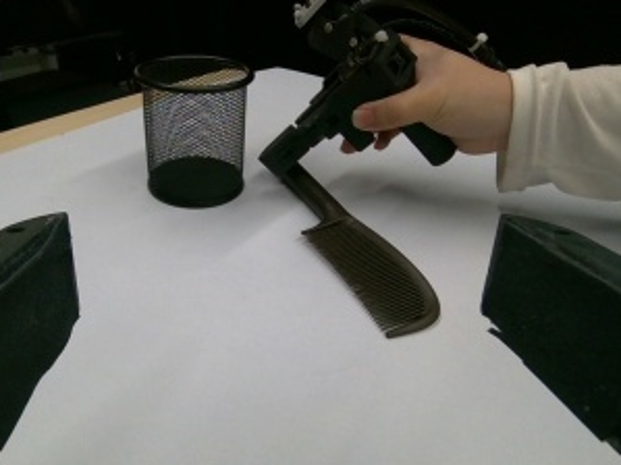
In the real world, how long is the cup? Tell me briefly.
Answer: It's about 12.5 centimeters long.
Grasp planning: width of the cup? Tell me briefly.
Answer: I'd estimate 7.4 centimeters.
